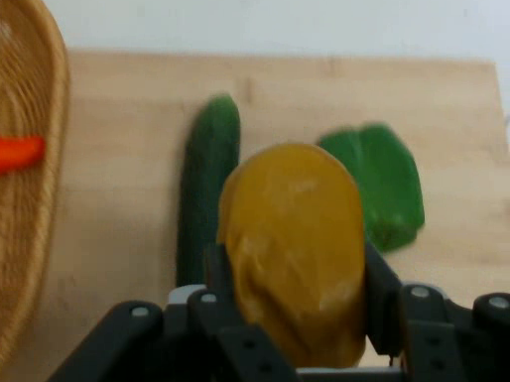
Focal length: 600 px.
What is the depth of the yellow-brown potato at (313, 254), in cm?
17.2
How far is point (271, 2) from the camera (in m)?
0.487
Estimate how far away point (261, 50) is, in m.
0.469
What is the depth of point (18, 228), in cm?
39.7
